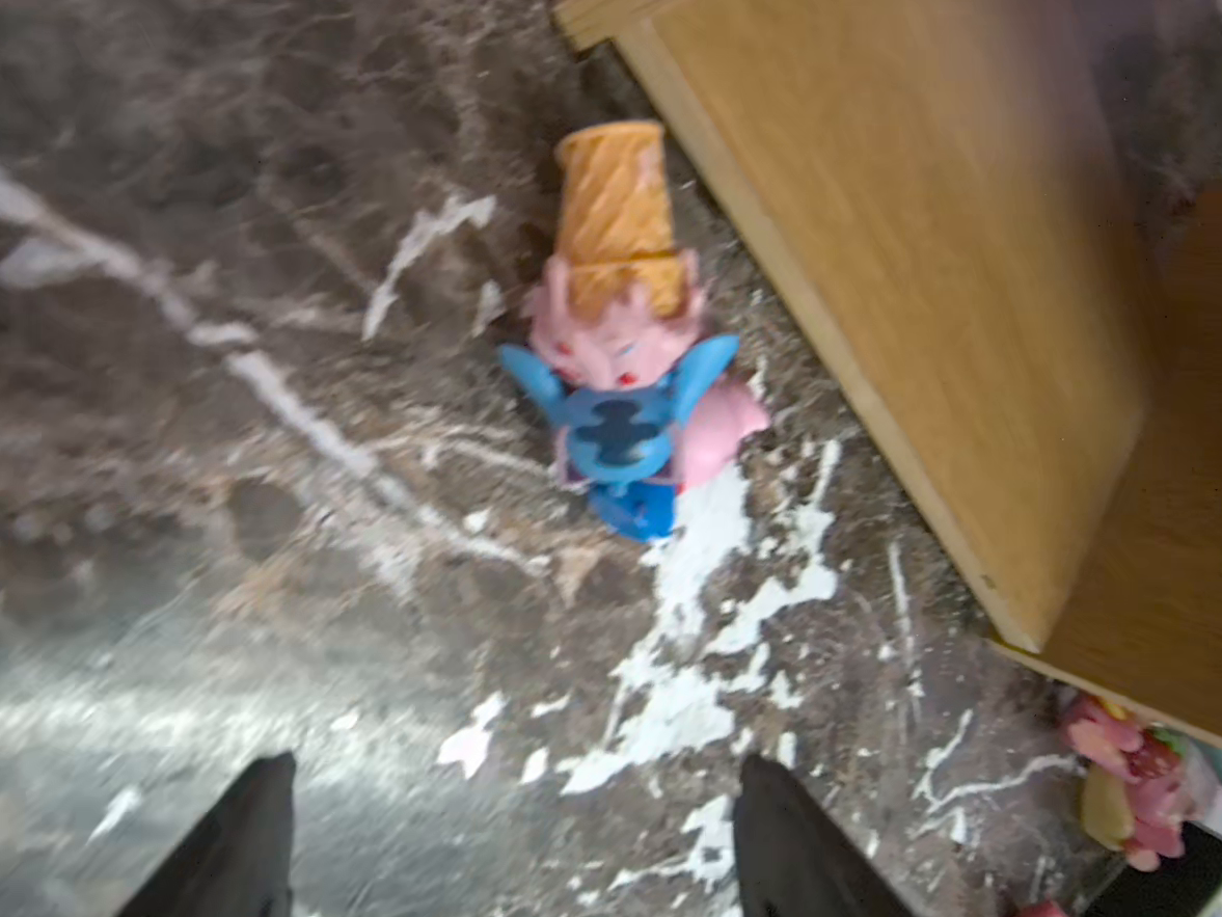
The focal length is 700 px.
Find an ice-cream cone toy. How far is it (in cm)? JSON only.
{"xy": [619, 372], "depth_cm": 15.1}
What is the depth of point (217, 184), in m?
0.135
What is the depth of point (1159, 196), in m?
0.336
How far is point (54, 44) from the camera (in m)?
0.119
